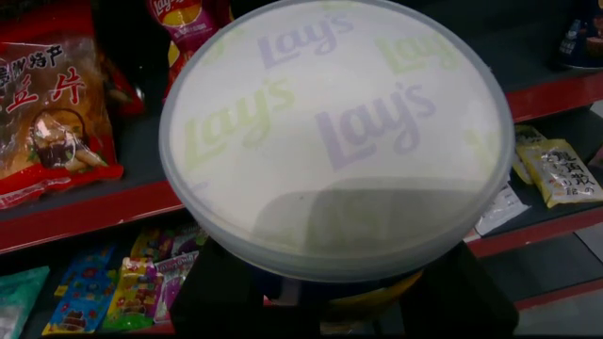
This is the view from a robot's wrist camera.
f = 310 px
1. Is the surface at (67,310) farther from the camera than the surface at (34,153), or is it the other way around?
The surface at (67,310).
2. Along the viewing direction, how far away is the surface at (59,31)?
15.8 inches.
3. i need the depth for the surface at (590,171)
29.2 inches.
